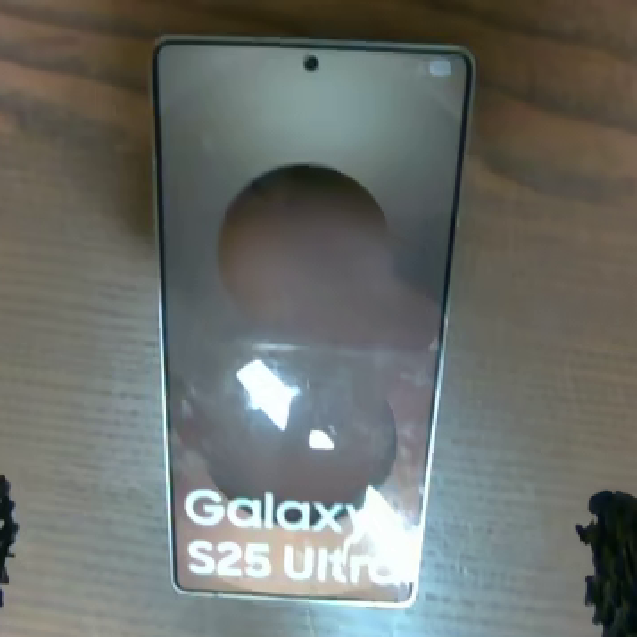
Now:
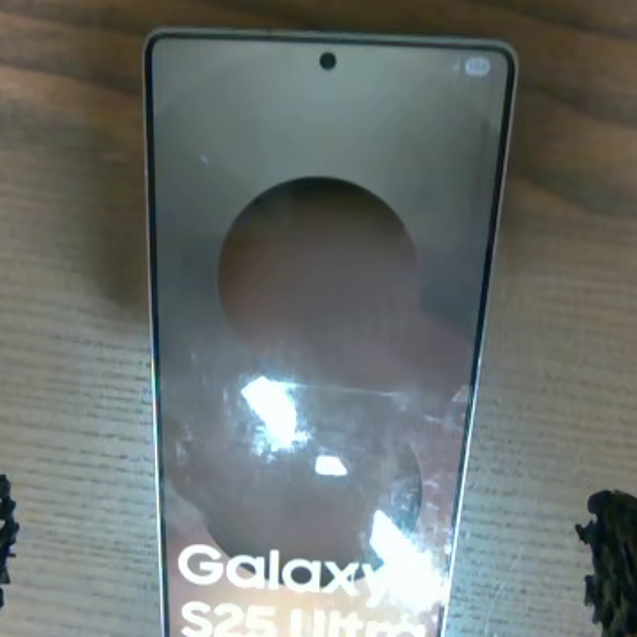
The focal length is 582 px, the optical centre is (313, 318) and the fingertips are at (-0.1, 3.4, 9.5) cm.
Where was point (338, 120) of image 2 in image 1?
[321, 115]
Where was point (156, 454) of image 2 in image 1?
[164, 409]
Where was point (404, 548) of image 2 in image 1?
[382, 490]
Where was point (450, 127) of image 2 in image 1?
[418, 121]
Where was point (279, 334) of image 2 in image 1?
[272, 302]
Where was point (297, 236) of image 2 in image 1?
[288, 215]
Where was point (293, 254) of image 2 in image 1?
[284, 231]
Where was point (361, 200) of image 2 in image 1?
[342, 184]
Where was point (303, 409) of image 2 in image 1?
[293, 369]
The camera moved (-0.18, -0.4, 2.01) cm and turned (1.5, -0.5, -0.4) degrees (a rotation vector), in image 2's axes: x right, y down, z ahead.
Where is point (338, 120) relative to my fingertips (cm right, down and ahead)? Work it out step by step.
Match in image 1: (321, 115)
Lens distortion: small, but there's too little parallax to triangulate reliably
Depth by eye ≈ 12.1 cm
Right of the camera = (x − centre x) × depth ÷ focal length = (338 − 313) × 12.1 ÷ 582 = 0.5 cm
Down from the camera = (y − centre y) × depth ÷ focal length = (120 − 318) × 12.1 ÷ 582 = -4.1 cm
Offset = (right, down, depth) − fingertips = (0.5, -4.1, 12.1) − (-0.1, 3.4, 9.5) = (0.6, -7.5, 2.6) cm
Would closing now pinch that exact spot? no
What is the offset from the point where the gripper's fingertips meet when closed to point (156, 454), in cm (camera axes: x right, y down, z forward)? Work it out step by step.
Match in image 1: (164, 409)
Lens distortion: small
Corrected for the turn = (164, 409) rotated by (-1.5, 0.5, 0.4) degrees = (168, 423)
Shift in y = 423 − 454 = -31 px
Pixels from centre = 423 − 318 = 105 px
Depth = (focal length × move down − pixels from centre × move ahead) ÷ shift = (582 × (-0.4) − 105 × 2.01) ÷ (-31) = (-232.8 − 211.05) ÷ (-31) = -443.85 ÷ (-31) = 14.3 cm
Right of the camera = (x − centre x) × depth ÷ focal length = (156 − 313) × 14.3 ÷ 582 = -3.9 cm
Down from the camera = (y − centre y) × depth ÷ focal length = (454 − 318) × 14.3 ÷ 582 = 3.3 cm
Offset = (right, down, depth) − fingertips = (-3.9, 3.3, 14.3) − (-0.1, 3.4, 9.5) = (-3.8, -0.1, 4.8) cm
Would closing now pinch that exact spot? no
